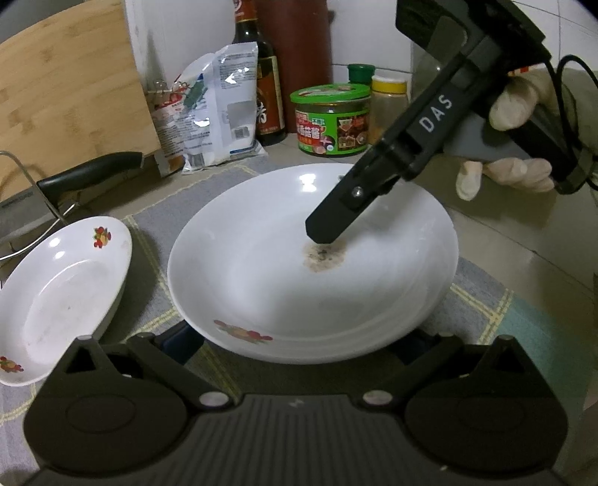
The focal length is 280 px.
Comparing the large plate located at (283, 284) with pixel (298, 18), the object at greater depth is pixel (298, 18).
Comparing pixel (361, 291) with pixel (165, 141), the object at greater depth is pixel (165, 141).
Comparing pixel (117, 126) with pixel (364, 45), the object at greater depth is pixel (364, 45).
